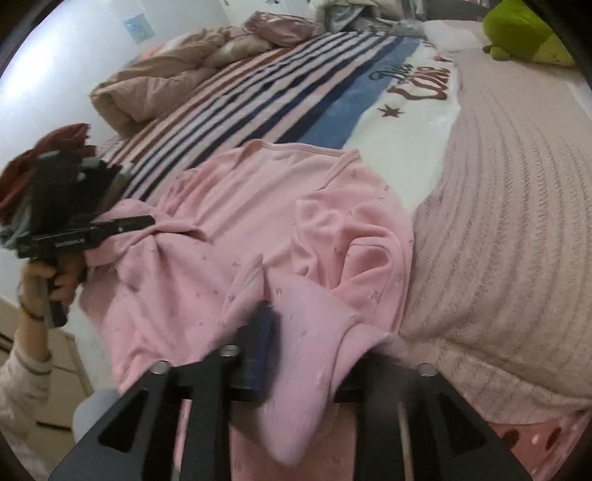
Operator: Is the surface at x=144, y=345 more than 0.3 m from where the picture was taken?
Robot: No.
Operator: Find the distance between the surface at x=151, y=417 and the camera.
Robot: About 0.041 m.
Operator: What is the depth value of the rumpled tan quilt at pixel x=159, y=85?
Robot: About 0.541 m.
